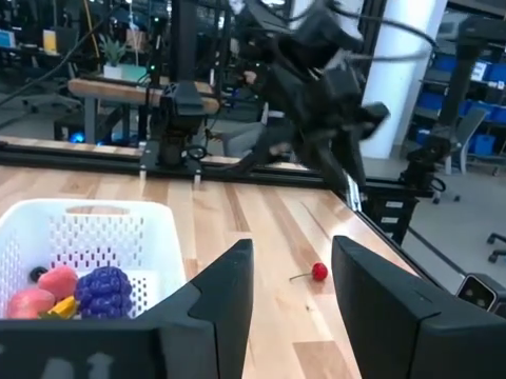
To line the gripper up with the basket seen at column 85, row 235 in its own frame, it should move 20.9 centimeters left and 12.2 centimeters down.
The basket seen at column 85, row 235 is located 34.8 centimeters from the end effector's fingertips.
